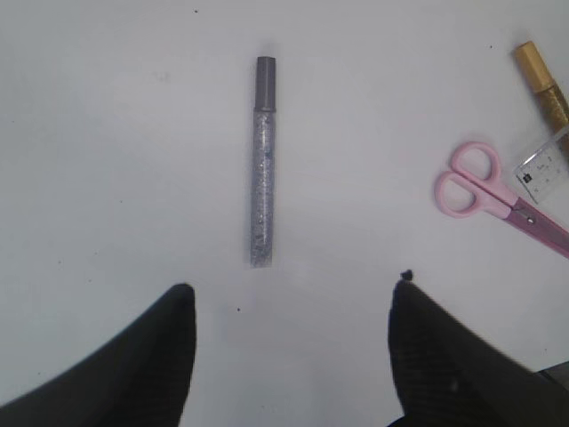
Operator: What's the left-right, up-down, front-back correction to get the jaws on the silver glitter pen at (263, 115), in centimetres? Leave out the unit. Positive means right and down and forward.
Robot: -1.6, -2.9, 16.4
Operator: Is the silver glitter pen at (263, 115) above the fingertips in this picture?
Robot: yes
